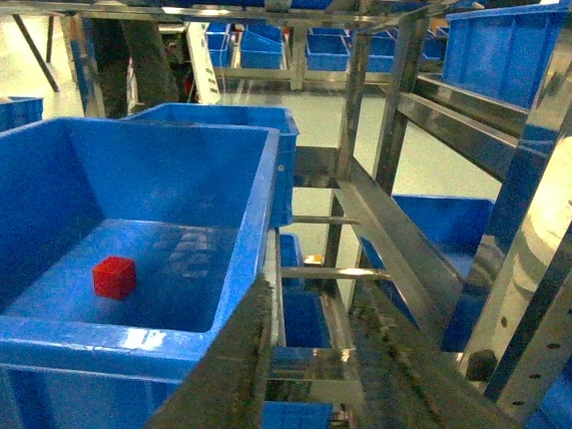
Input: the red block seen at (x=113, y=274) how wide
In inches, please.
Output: Just about 1.9 inches.
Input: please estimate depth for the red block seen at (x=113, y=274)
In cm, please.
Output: It's 46.3 centimetres away.
